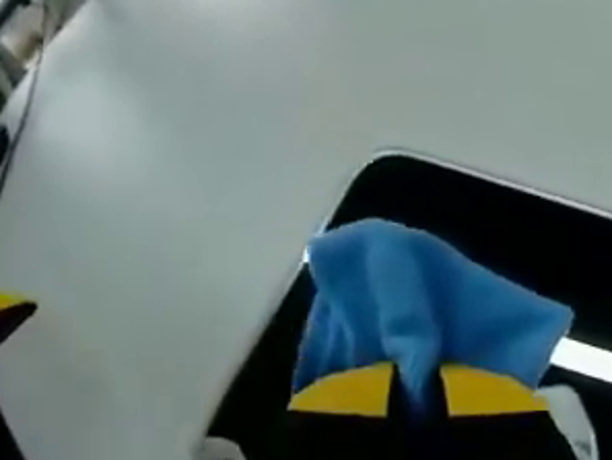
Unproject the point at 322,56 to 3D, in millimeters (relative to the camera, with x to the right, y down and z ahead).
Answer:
(7, -94, 224)

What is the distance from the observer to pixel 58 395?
8.32 inches

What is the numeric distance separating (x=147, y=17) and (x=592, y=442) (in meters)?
0.45

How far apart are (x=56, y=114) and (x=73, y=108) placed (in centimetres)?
3.3

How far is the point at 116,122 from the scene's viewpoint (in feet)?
0.97

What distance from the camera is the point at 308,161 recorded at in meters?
0.20

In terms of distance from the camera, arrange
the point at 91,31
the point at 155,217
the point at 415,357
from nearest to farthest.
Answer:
the point at 415,357 < the point at 155,217 < the point at 91,31

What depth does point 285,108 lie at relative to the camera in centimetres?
21.8

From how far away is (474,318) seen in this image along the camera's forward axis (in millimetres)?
115

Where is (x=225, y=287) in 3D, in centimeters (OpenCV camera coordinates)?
(-3.5, 2.5, 18.7)

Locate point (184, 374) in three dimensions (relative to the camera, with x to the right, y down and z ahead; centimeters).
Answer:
(-5.5, 6.3, 17.8)

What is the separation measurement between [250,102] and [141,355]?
0.14 meters

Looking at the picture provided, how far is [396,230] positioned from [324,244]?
0.02 metres

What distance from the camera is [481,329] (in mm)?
114

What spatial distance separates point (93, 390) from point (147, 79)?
0.22 m

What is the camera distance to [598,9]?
0.516ft

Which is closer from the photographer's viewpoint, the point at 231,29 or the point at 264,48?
the point at 264,48

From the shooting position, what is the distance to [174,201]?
0.23 m

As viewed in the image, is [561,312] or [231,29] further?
[231,29]

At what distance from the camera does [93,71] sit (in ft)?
1.21

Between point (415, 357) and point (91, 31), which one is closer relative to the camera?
point (415, 357)

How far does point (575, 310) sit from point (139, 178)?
0.24m

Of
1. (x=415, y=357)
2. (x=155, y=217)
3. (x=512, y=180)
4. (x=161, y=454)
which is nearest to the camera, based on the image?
(x=415, y=357)
